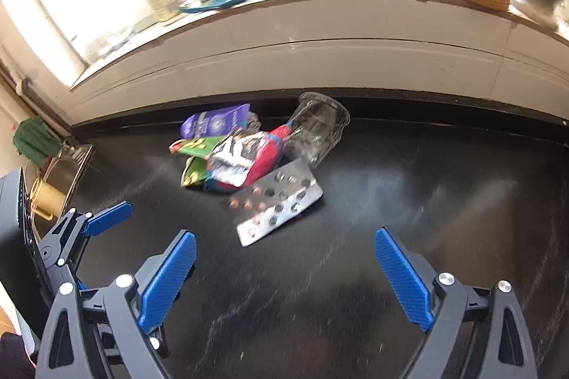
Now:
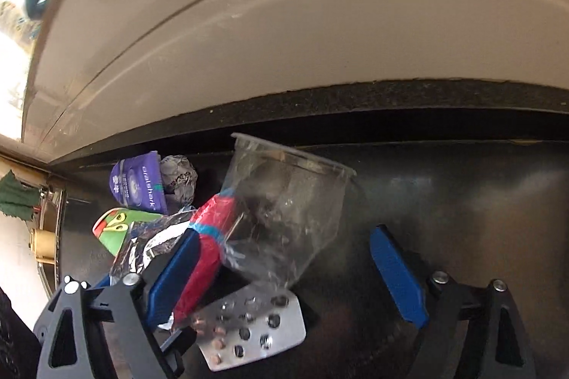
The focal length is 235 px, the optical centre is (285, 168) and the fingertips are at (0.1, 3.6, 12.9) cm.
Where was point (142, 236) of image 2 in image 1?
[236, 136]
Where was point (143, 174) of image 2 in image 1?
[232, 115]
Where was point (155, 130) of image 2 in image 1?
[240, 96]
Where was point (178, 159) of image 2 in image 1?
[252, 113]
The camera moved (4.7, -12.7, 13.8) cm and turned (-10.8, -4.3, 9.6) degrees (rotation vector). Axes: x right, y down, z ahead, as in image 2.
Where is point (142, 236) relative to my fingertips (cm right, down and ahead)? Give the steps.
In image 1: (236, 136)
Lens distortion: too large to triangulate
Depth ≈ 13.1 cm
Right of the camera ≈ -9.6 cm
Down from the camera ≈ 4.6 cm
From the fingertips = (right, down, depth) - fingertips = (-9.6, 4.6, 13.1) - (0.1, 3.6, 12.9) = (-9.7, 1.0, 0.2) cm
Between the fingers? no
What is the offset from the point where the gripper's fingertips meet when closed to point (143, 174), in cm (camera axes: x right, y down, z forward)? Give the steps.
In image 1: (232, 115)
Lens distortion: noticeable, but triangulation still works here
Without the rotation = (232, 115) rotated by (10.8, 4.3, -9.6) degrees = (235, 76)
Disparity in y = 76 - 174 = -98 px
Pixels from centre = 76 - 168 = -92 px
Depth = (focal length * move down - pixels from centre * move ahead) / disparity = (235 * (-12.7) - (-92) * 13.8) / (-98) = (-2984.5 - (-1269.6)) / (-98) = -1714.9 / (-98) = 17.5 cm
Right of the camera ≈ -12.2 cm
Down from the camera ≈ 0.5 cm
From the fingertips = (right, down, depth) - fingertips = (-12.2, 0.5, 17.5) - (0.1, 3.6, 12.9) = (-12.3, -3.1, 4.6) cm
Between the fingers? no
